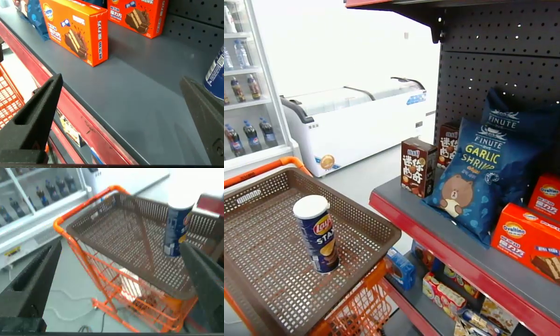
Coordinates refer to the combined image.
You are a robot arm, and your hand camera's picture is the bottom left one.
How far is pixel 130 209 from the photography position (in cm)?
77.1

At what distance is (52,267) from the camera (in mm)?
107

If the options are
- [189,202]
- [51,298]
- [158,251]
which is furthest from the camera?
[51,298]

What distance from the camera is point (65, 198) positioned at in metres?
1.753

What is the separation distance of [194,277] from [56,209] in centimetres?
177.5

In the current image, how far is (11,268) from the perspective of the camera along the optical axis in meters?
1.799

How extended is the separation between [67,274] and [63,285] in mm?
132

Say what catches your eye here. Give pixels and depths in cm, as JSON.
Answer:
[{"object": "can", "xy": [177, 226], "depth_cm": 45.7}]

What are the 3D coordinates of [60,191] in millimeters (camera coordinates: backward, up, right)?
(-1739, 686, -588)

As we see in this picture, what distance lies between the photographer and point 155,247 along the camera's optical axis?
62.3cm

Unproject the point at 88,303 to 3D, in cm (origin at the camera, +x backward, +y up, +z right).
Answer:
(-136.0, -46.8, -21.4)

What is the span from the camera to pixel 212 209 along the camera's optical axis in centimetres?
55.5

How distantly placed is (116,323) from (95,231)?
80.3cm

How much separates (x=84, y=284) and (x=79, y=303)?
189 mm

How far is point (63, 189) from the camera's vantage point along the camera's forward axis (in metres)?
1.733

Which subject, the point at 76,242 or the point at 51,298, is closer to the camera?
the point at 76,242

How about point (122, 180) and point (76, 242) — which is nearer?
point (76, 242)

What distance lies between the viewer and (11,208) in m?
1.596
